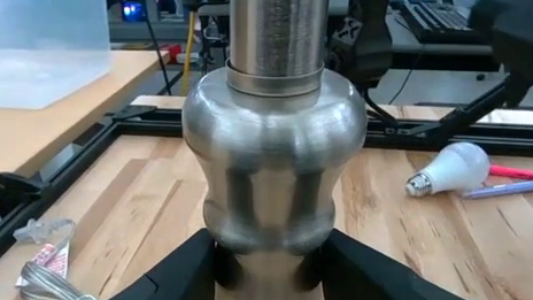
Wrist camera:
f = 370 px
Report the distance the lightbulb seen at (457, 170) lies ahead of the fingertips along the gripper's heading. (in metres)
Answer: 0.334 m
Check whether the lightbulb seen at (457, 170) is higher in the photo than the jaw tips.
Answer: yes
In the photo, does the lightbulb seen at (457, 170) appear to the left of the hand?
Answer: no
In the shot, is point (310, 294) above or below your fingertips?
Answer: below
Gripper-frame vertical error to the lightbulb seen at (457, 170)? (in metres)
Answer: down: 0.087 m
